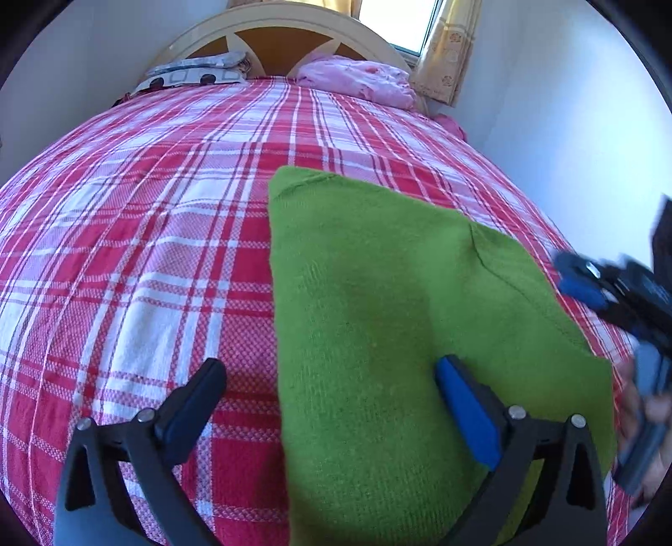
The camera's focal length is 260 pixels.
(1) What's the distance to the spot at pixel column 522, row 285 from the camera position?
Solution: It's about 141 mm away.
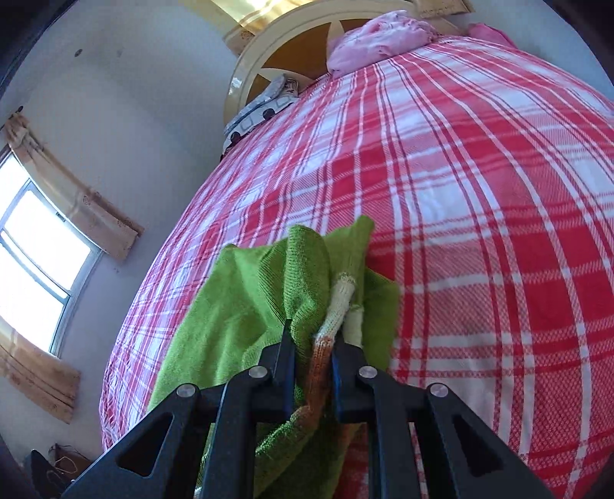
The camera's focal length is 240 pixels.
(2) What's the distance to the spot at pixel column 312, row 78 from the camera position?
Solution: It's about 1204 mm away.
